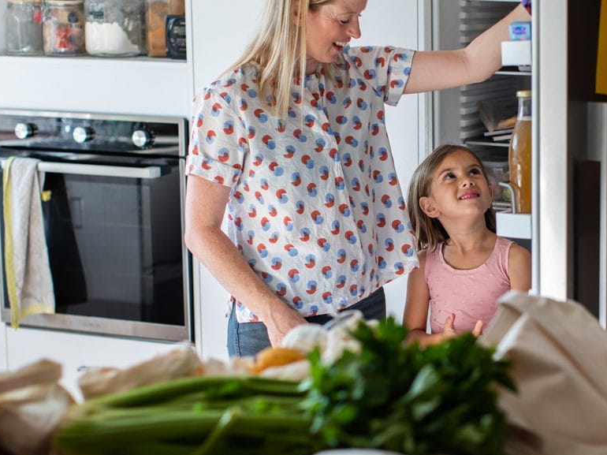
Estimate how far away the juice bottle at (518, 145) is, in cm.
189.2
